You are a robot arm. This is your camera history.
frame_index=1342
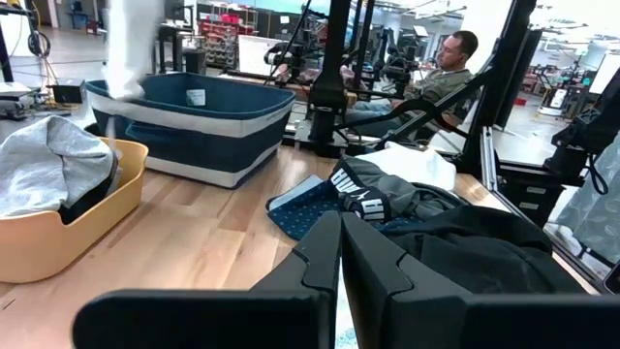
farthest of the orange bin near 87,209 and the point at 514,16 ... the point at 514,16
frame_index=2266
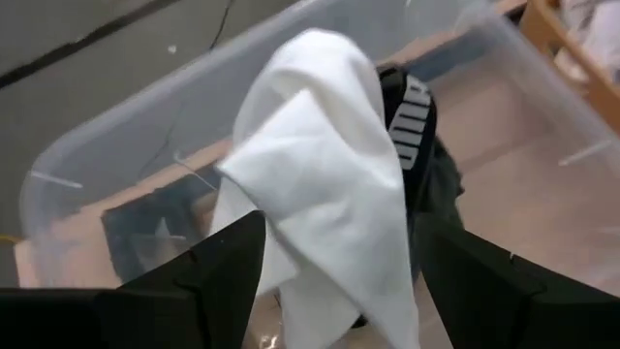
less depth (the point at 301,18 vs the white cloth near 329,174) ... the white cloth near 329,174
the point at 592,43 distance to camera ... 0.236 m
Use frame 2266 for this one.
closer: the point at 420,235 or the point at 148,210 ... the point at 420,235
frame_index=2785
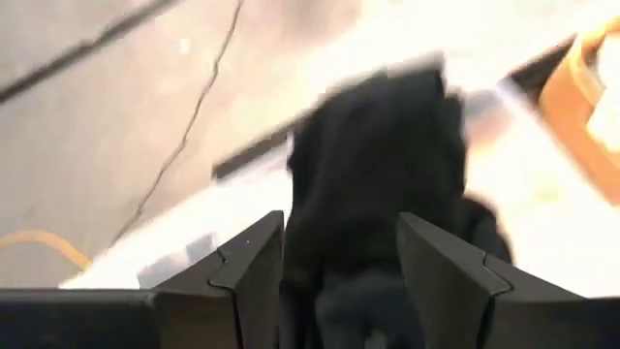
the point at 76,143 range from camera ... 1.382 m
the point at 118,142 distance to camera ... 1.335 m
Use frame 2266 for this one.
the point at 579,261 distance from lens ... 0.253 m
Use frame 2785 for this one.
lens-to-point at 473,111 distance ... 0.294 m
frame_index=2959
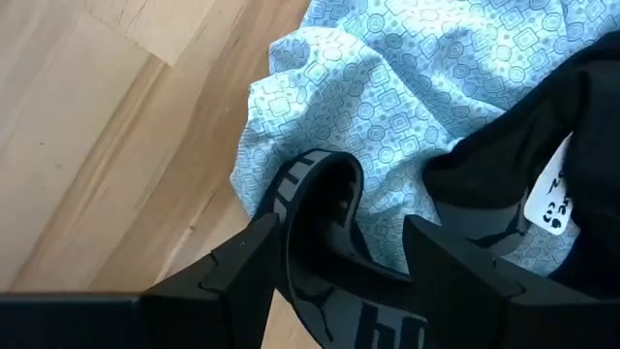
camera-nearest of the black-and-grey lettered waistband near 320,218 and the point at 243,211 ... the black-and-grey lettered waistband near 320,218
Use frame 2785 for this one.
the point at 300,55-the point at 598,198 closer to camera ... the point at 598,198
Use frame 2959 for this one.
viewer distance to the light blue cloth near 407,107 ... 0.132 m
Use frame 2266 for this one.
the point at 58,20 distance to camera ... 1.618 m
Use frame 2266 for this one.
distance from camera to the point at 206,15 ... 1.445 m
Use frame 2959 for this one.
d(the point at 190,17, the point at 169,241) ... 0.116 m
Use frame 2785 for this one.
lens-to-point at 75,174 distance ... 1.348 m
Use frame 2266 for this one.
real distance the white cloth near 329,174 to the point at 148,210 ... 0.253 m
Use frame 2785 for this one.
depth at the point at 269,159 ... 0.312 m
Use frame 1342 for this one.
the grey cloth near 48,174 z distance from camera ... 0.329 m
